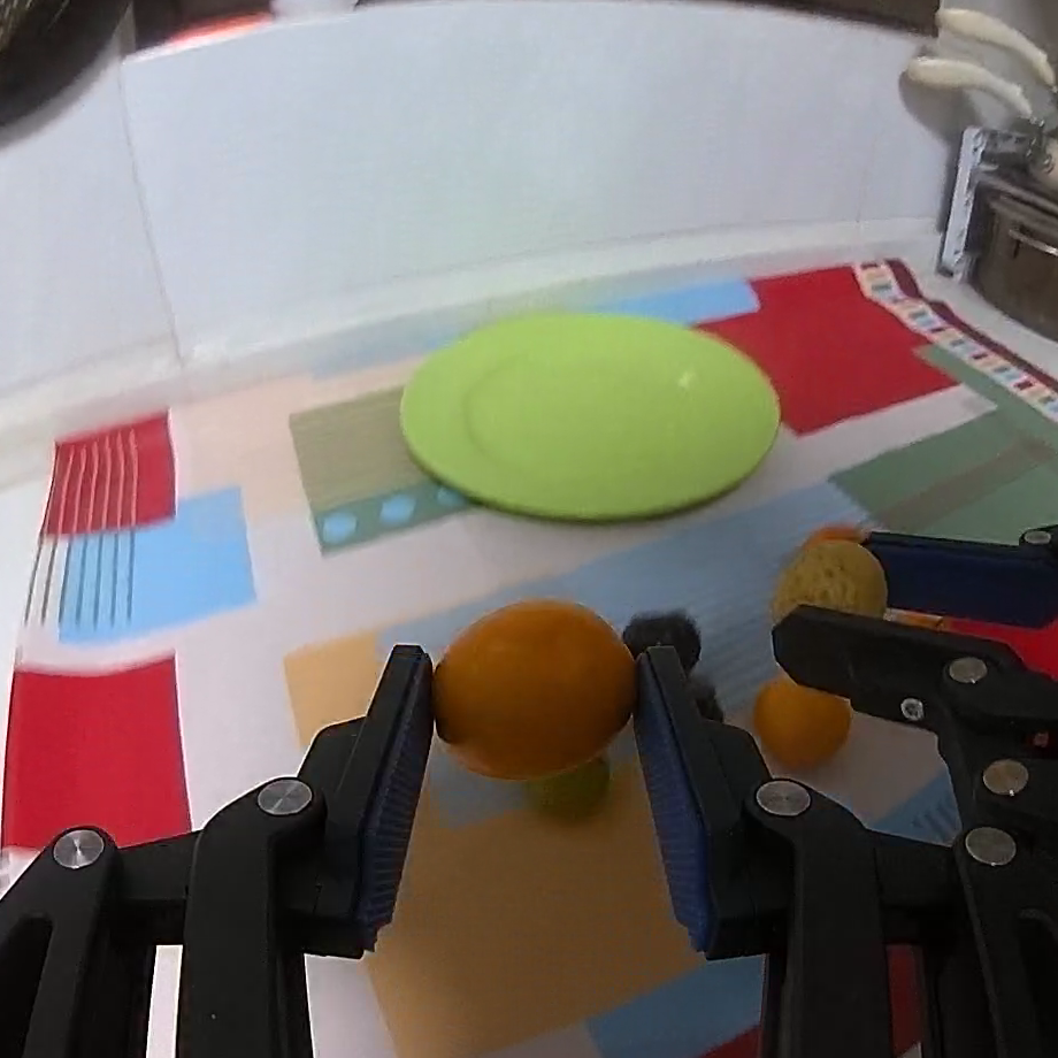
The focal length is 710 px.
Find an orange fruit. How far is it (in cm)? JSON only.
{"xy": [530, 694], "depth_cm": 10.6}
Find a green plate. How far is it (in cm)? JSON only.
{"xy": [550, 414], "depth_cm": 41.6}
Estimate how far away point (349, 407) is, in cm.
43.3
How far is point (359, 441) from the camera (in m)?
0.41
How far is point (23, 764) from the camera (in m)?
0.21
